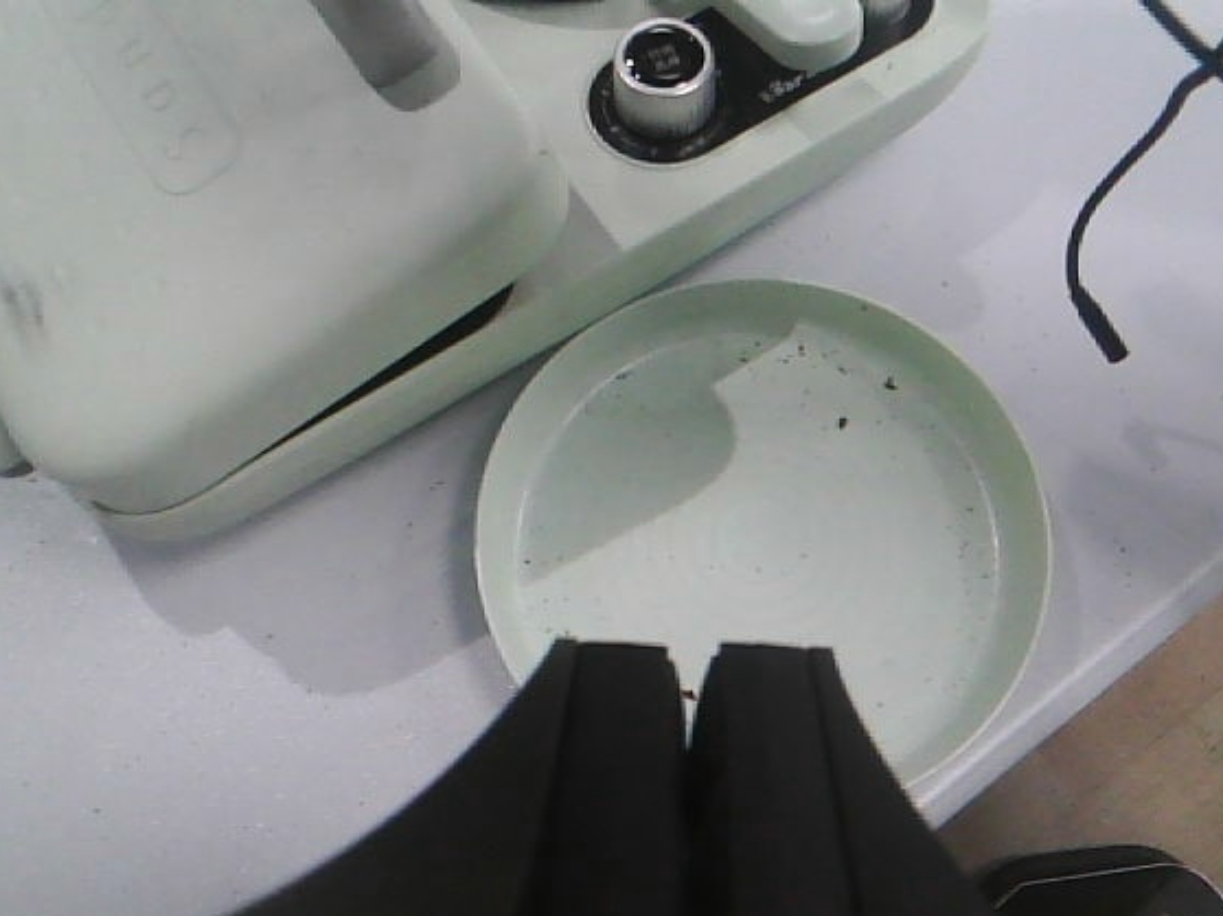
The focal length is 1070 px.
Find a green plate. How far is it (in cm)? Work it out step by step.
Pixel: (748, 461)
Edges: (499, 437), (1045, 582)
Apparent span = sqrt((1045 - 499)**2 + (582 - 437)**2) = 565 px
Actual span ~ 18.3 cm
Depth = focal length * actual span / apparent span = 1070 * 18.3 / 565 = 34.7 cm
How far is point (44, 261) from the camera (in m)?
0.287
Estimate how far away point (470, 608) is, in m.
0.355
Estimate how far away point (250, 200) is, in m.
0.286
